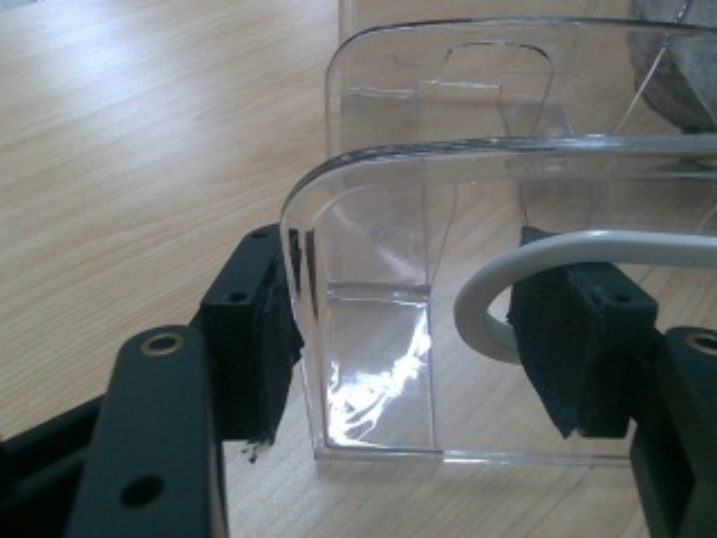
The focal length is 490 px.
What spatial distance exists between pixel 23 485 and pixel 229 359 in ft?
0.101

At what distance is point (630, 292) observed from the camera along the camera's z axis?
79 mm

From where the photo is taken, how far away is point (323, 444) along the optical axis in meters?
0.187

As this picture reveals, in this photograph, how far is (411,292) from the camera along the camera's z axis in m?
0.227

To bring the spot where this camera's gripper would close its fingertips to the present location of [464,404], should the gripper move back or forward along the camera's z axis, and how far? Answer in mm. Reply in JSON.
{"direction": "forward", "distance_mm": 89}

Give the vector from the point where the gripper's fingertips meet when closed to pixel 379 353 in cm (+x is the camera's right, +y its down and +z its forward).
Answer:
(0.1, 4.1, 10.2)

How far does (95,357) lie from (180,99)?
18.1cm

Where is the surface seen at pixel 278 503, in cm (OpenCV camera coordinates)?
(-2.8, 8.4, 17.5)

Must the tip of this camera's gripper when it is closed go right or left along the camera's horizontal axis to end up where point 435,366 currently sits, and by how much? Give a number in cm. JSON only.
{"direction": "right", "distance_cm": 2.4}

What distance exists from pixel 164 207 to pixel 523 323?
0.690 feet

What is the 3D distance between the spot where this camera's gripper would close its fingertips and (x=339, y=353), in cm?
11.2

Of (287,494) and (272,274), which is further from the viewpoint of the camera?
(287,494)

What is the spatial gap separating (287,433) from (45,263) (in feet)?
0.482

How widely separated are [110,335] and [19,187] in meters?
0.117

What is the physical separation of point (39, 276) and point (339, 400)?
154 mm

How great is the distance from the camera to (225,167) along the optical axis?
0.911ft

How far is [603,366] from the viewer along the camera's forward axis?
0.261 ft

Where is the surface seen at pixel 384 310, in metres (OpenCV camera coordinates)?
(0.012, 0.019, 0.221)

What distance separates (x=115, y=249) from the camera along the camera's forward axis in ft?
0.794

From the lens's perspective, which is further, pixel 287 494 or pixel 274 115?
pixel 274 115

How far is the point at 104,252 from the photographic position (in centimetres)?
24.1

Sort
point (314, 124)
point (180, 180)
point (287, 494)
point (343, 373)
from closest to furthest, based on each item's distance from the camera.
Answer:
point (287, 494)
point (343, 373)
point (180, 180)
point (314, 124)

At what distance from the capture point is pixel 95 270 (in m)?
0.235

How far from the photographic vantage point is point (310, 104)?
0.314m

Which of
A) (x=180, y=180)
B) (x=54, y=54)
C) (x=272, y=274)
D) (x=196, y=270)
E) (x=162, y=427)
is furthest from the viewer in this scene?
(x=54, y=54)

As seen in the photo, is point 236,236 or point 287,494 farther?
point 236,236

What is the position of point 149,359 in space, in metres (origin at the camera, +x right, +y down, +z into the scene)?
(-0.031, 0.013, 0.073)
